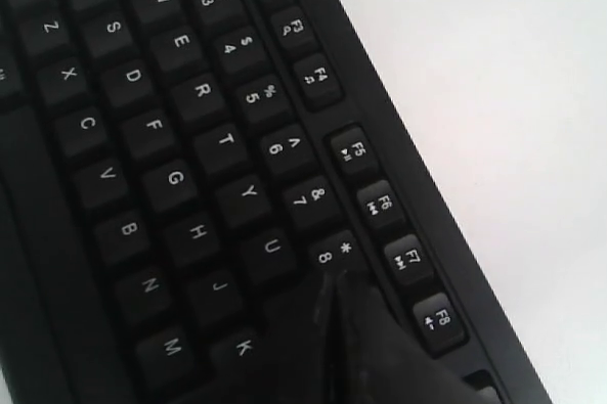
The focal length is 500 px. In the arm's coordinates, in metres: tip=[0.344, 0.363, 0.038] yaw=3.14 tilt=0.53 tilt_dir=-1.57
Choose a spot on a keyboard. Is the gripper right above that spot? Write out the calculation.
Keyboard: pixel (154, 123)
Where the gripper would land: (330, 325)
Error right in the picture ≈ -0.058 m
Error up in the picture ≈ 0.063 m
Picture right, in the arm's axes = (cos(yaw), sin(yaw)) = (cos(3.14), sin(3.14)) = (-1.000, 0.002)
Picture up, in the arm's axes = (-sin(yaw), cos(yaw)) = (-0.002, -1.000)
Move = error right × picture right + error up × picture up = -0.058 × (-1.000, 0.002) + 0.063 × (-0.002, -1.000) = (0.058, -0.063) m
Target = tip + move = (0.344, 0.363) + (0.058, -0.063) = (0.402, 0.300) m
Distance to move = √(0.058² + (-0.063)²) = 0.086 m
Lined up (within 0.02 m)? 0.086 ≥ 0.02, so no
